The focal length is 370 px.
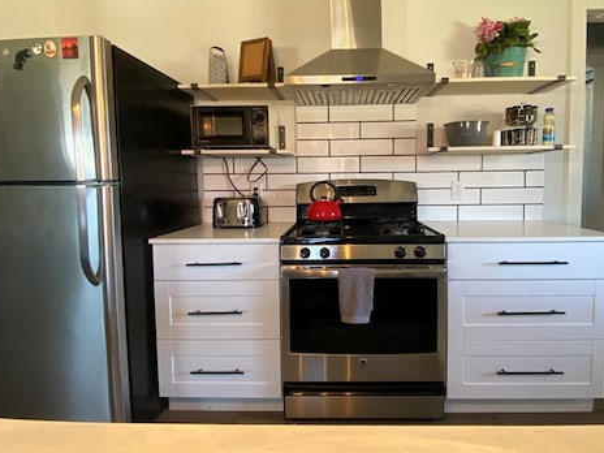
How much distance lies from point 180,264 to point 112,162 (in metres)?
0.55

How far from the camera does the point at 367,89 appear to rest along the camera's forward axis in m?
1.90

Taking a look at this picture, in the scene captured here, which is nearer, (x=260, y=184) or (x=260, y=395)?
(x=260, y=395)

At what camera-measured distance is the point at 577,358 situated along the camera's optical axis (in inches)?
65.9

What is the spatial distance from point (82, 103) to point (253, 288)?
41.8 inches

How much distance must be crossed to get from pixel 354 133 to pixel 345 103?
19 cm

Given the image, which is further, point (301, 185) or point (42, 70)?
point (301, 185)

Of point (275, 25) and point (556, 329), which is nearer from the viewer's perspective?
point (556, 329)

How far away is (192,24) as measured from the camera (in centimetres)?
232

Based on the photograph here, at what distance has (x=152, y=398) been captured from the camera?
6.30ft

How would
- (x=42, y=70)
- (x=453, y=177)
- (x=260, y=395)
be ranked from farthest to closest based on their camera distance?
(x=453, y=177) → (x=260, y=395) → (x=42, y=70)

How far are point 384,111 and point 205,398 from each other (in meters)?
1.89

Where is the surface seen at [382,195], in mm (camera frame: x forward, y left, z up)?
(2193, -499, 191)

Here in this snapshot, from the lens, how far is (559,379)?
5.57 feet

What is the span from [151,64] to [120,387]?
1.85 m

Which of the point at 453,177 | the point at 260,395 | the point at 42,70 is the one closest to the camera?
the point at 42,70

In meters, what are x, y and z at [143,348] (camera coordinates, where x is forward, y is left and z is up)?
(1.86, 0.73, -0.57)

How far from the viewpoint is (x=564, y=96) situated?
206cm

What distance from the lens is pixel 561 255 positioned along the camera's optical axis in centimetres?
162

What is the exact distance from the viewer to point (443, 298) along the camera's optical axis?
65.8 inches

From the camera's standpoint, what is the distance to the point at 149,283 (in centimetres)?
188

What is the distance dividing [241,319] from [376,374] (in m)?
0.70

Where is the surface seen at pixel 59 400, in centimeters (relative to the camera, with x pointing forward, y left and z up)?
(175, 104, -75)
